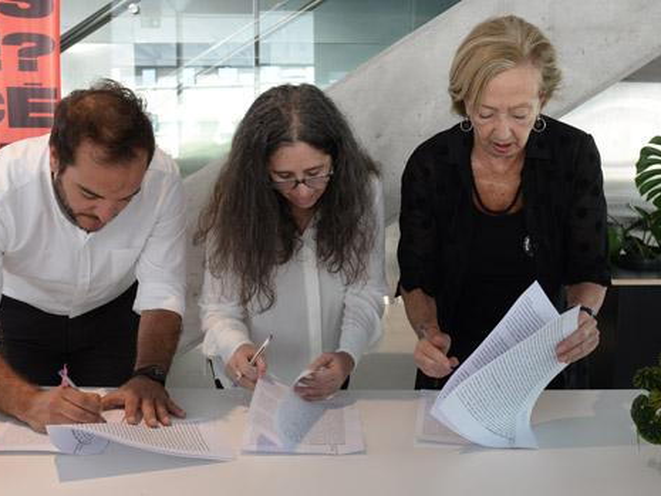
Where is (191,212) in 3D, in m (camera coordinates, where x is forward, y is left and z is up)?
(3.08, 0.58, 0.15)

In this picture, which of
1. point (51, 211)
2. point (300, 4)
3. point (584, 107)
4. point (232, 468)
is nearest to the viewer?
point (232, 468)

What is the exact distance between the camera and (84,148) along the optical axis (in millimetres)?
1498

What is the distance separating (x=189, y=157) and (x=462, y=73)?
1808mm

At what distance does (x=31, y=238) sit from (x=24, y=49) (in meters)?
1.49

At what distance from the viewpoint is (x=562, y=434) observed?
4.76 ft

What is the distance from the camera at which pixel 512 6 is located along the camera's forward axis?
112 inches

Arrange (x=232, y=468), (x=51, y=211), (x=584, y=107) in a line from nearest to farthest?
(x=232, y=468), (x=51, y=211), (x=584, y=107)

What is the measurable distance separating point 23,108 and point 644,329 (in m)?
2.95

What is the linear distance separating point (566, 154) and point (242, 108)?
5.95 ft

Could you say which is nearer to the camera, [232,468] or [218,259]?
[232,468]

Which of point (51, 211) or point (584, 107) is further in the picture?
point (584, 107)

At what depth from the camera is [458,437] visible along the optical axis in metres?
1.42

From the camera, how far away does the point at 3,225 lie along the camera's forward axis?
68.6 inches

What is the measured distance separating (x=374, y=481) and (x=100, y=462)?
486mm

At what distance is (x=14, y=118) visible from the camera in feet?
9.88

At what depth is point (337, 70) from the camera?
3083 mm

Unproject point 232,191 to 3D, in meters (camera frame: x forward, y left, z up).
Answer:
(1.81, 0.24, 0.14)

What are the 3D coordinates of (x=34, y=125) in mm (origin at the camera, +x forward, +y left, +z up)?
(3039, 1209, 500)

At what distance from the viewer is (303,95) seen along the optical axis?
1781 mm

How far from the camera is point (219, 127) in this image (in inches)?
129

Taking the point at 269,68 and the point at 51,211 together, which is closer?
the point at 51,211

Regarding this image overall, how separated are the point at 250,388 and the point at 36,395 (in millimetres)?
450
